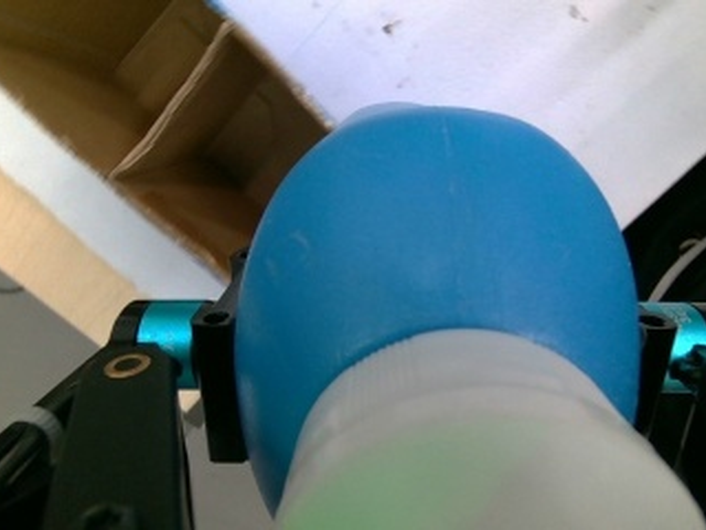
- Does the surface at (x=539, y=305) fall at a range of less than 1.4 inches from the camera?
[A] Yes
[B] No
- B
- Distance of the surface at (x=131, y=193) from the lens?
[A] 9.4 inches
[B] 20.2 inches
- A
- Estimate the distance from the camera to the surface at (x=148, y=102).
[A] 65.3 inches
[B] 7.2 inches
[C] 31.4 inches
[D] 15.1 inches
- D
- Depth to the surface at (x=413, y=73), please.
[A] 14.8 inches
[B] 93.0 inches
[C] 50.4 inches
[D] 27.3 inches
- A
